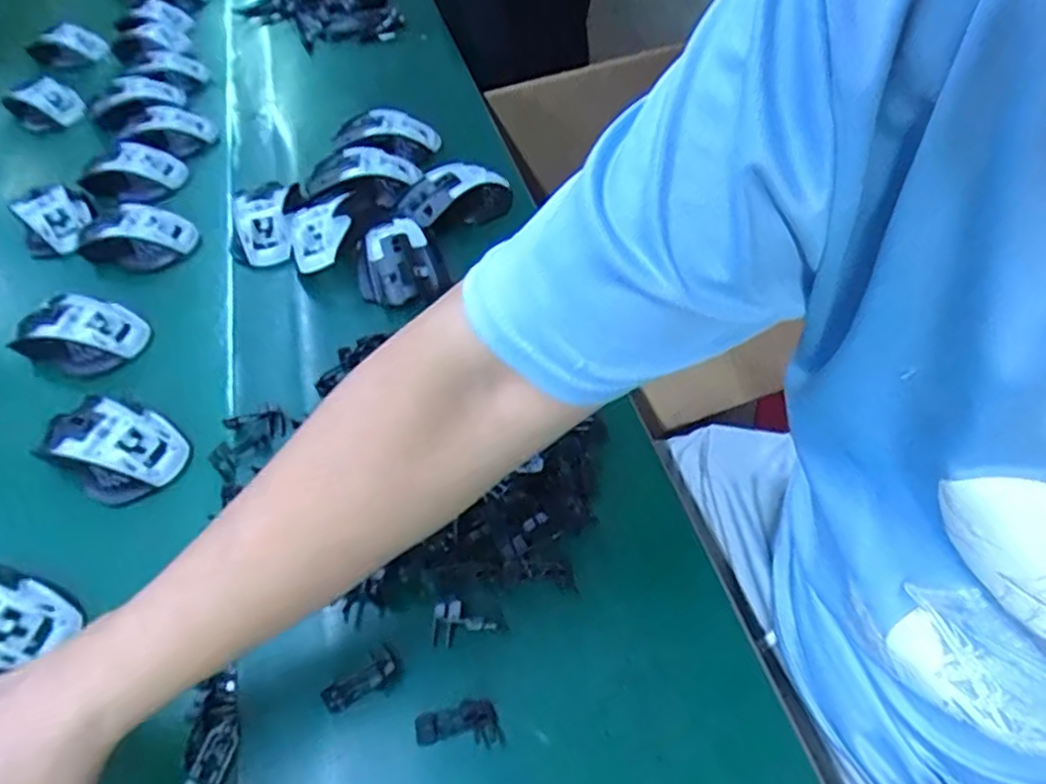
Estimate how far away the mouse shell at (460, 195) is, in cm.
65.0
